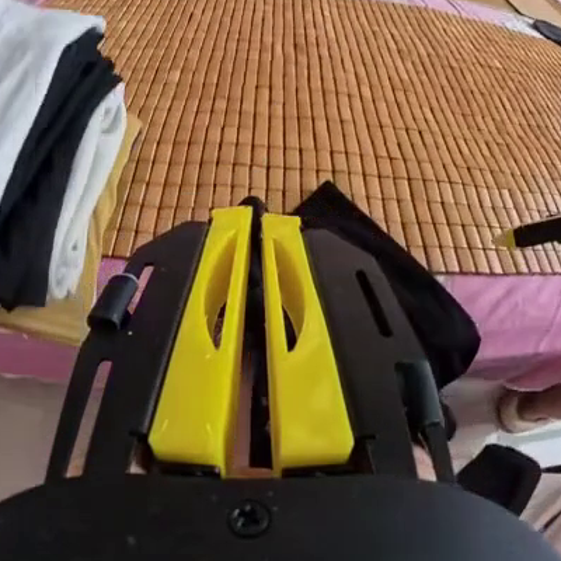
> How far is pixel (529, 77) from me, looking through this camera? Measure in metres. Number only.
0.870
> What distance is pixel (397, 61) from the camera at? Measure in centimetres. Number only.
80.3
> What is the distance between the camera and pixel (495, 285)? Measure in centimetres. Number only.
55.0
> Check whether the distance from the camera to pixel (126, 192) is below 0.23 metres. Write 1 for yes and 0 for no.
0
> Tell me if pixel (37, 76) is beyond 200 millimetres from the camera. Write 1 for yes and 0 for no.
1
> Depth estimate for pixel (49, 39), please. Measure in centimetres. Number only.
30.8
